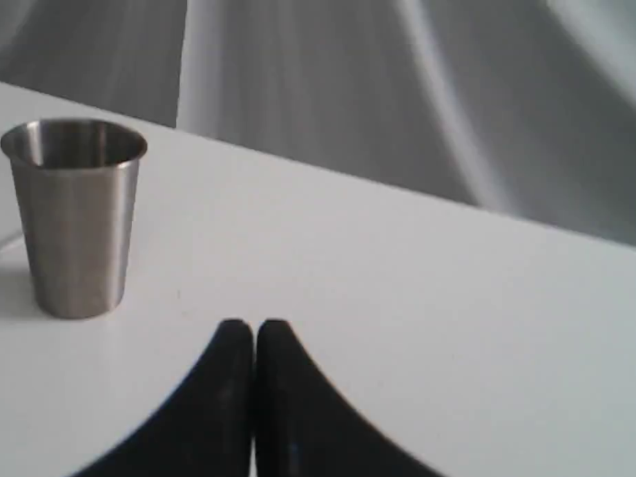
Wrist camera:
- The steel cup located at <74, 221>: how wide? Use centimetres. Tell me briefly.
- The span of the steel cup located at <74, 221> from edge to edge is 7.1 centimetres.
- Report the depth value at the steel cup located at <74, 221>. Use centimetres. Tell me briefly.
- Looking through the camera, the steel cup located at <74, 221> is about 37.8 centimetres away.
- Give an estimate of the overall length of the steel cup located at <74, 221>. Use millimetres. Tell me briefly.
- The longest measurement of the steel cup located at <74, 221> is around 137 millimetres.
